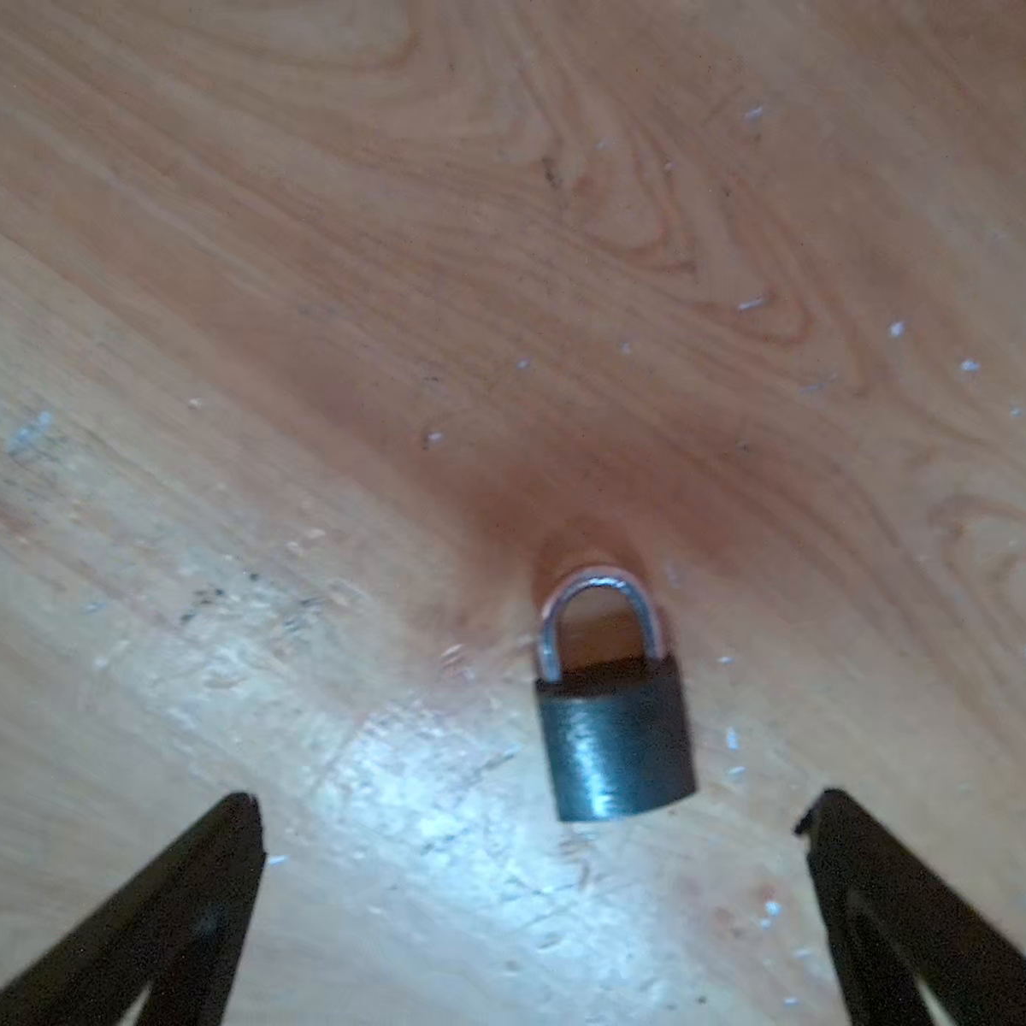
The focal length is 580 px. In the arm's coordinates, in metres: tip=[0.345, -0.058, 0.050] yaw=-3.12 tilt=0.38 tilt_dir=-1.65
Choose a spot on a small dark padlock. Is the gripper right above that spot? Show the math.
Small dark padlock: at (616, 738)
Where the gripper would land: (517, 711)
Error right in the image ≈ 0.020 m
Error up in the image ≈ 0.000 m
Image right, in the arm's axes = (cos(yaw), sin(yaw)) = (cos(-3.12), sin(-3.12)) = (-1.000, -0.022)
Image up, in the arm's axes = (-sin(yaw), cos(yaw)) = (0.022, -1.000)
Move = error right × image right + error up × image up = 0.020 × (-1.000, -0.022) + 0.000 × (0.022, -1.000) = (-0.020, 0.000) m
New position = tip + move = (0.345, -0.058) + (-0.020, 0.000) = (0.325, -0.058) m
Length of the move = √((-0.020)² + 0.000²) = 0.02000 m
Lined up (within 0.02 m)? 0.02000 ≥ 0.02, so no
